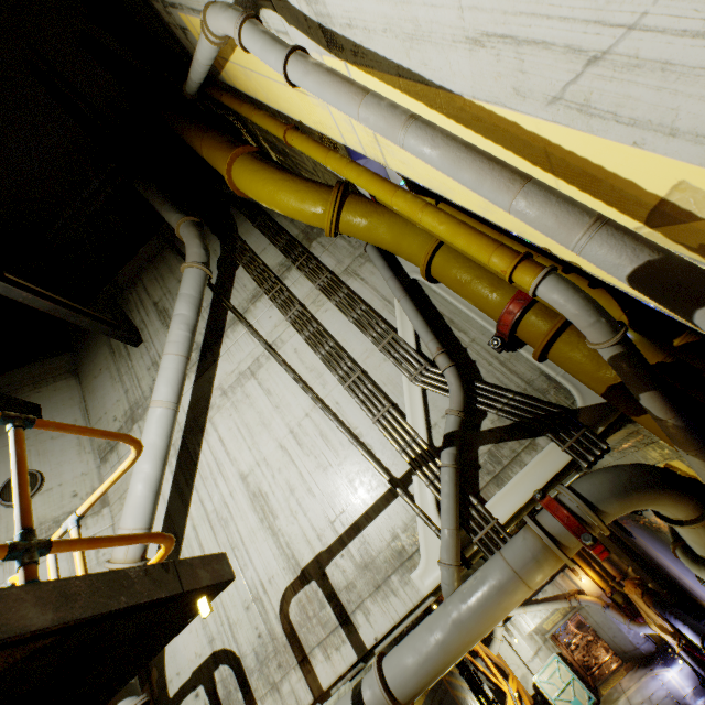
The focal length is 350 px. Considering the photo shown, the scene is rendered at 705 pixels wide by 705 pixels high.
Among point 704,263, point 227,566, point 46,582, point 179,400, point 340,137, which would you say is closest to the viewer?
point 46,582

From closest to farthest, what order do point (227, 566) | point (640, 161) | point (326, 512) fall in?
1. point (640, 161)
2. point (227, 566)
3. point (326, 512)

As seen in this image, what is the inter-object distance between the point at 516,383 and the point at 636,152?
3.68 metres

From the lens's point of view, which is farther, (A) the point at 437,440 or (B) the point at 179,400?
(B) the point at 179,400

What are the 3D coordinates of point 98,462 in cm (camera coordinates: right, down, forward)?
(-605, 261, 840)

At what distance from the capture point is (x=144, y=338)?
9.45 metres

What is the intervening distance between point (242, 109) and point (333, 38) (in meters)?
4.11

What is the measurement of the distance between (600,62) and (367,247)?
5226 millimetres

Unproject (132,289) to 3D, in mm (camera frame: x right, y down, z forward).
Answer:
(-6619, -1908, 10617)

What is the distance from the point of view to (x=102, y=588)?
6.36ft

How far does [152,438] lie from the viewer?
6176 millimetres

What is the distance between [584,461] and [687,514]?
1.11 metres

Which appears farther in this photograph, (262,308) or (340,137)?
(262,308)

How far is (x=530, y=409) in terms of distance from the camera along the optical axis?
4871mm

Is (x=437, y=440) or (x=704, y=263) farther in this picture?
(x=437, y=440)

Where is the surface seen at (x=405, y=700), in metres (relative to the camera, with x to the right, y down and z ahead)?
(0.60, 3.93, 3.99)

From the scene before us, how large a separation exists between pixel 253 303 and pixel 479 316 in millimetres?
5028

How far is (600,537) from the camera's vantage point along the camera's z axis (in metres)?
18.0

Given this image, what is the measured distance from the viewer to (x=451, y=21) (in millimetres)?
2242

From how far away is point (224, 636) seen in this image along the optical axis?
565cm

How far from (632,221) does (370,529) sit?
488 centimetres

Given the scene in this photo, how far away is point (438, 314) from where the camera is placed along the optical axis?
6121 millimetres

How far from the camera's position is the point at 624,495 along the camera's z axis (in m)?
3.86
